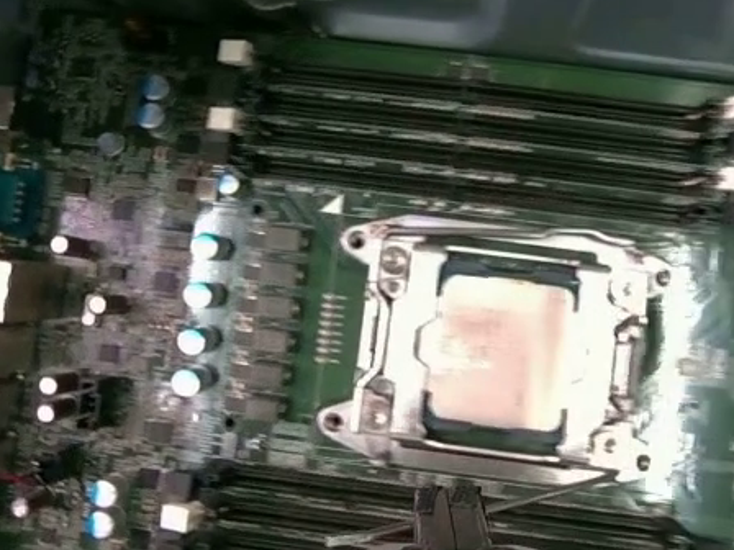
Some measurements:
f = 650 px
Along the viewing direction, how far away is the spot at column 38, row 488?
Approximately 20.6 centimeters.
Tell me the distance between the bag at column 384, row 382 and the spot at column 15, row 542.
I can't find the bag in this picture.
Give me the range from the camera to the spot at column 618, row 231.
19.6 centimeters from the camera.
